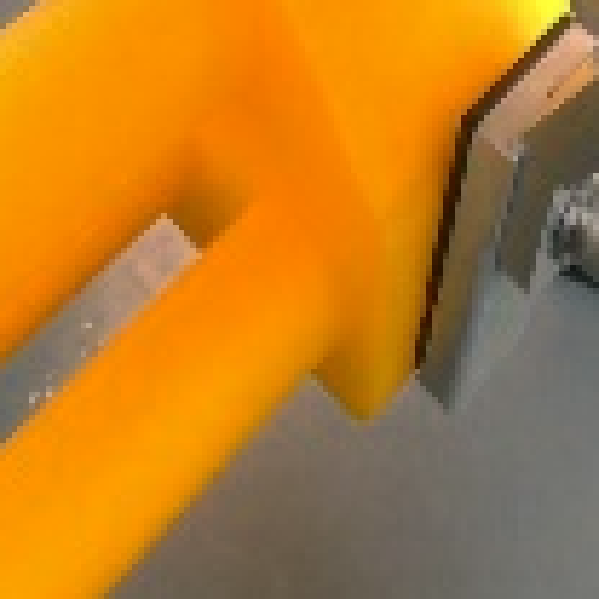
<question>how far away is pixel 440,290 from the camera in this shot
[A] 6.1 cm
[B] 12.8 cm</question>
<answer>[B] 12.8 cm</answer>
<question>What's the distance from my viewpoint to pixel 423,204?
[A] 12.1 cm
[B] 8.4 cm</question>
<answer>[A] 12.1 cm</answer>
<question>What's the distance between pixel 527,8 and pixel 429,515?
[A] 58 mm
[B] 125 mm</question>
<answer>[B] 125 mm</answer>
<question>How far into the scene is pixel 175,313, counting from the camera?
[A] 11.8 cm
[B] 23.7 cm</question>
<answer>[A] 11.8 cm</answer>
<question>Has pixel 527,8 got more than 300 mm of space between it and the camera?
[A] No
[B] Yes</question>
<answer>[A] No</answer>
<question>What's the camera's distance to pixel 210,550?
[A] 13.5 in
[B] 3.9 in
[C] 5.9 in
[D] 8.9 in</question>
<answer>[D] 8.9 in</answer>
